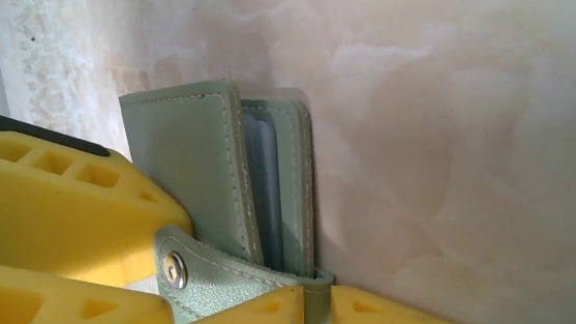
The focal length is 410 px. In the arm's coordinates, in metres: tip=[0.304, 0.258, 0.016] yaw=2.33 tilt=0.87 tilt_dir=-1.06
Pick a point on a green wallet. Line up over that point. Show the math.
Green wallet: at (229, 154)
Spot straight below the gripper: (318, 305)
Gap right in the image ≈ -0.020 m
Gap up in the image ≈ 0.034 m
Image right, in the arm's axes = (cos(yaw), sin(yaw)) = (cos(2.33), sin(2.33)) = (-0.688, 0.725)
Image up, in the arm's axes = (-sin(yaw), cos(yaw)) = (-0.725, -0.688)
Move = gap right × image right + gap up × image up = -0.020 × (-0.688, 0.725) + 0.034 × (-0.725, -0.688) = (-0.011, -0.038) m
Target = tip + move = (0.304, 0.258) + (-0.011, -0.038) = (0.293, 0.220) m
Length of the move = √((-0.011)² + (-0.038)²) = 0.040 m
Lined up before moving (within 0.02 m)? 0.040 ≥ 0.02, so no
